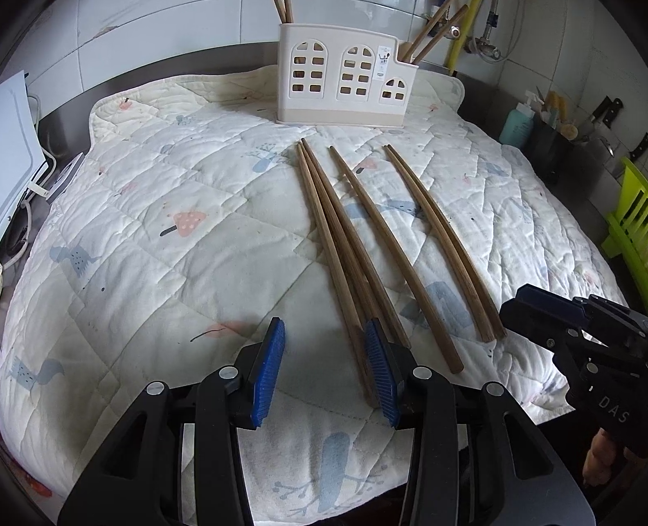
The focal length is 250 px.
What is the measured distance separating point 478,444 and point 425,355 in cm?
7.8

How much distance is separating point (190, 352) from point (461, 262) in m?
0.185

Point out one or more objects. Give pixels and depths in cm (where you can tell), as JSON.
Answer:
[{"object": "quilted mat", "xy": [159, 226], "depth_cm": 16.5}, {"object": "green rack", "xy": [630, 226]}]

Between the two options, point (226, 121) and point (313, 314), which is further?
point (226, 121)

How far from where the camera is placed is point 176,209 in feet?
0.582

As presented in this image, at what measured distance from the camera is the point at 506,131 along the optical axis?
0.410 meters

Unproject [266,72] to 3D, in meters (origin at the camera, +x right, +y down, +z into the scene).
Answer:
(-0.096, -0.320, 0.325)

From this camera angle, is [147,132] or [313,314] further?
[147,132]

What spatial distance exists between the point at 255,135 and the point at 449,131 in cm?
33.2

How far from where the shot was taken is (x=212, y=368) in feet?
0.364

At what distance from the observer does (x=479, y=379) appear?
0.115 m

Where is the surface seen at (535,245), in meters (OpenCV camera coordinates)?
(0.225, -0.018, 0.197)

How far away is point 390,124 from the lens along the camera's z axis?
12.85 inches

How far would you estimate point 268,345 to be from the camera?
9.9 centimetres

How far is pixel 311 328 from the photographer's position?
13.2 cm

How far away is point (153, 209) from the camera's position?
0.578 ft

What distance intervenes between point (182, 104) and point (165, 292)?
37.3 cm

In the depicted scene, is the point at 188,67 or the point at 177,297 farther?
the point at 188,67
